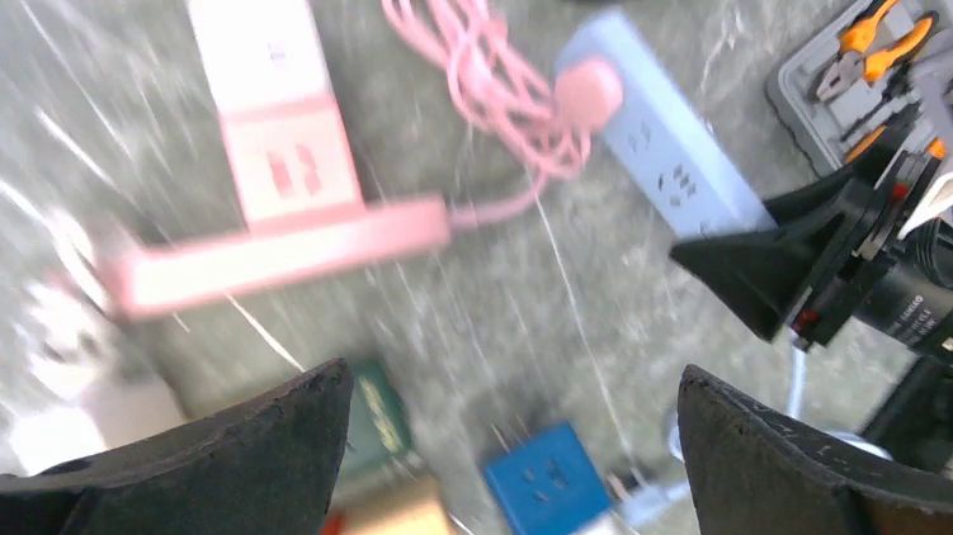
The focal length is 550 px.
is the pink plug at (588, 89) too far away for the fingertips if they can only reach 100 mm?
yes
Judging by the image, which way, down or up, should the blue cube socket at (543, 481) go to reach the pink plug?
up
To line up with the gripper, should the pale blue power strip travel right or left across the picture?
left
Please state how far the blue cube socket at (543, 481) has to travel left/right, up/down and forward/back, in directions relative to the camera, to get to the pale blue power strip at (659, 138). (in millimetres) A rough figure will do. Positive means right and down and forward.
(63, -192, -16)
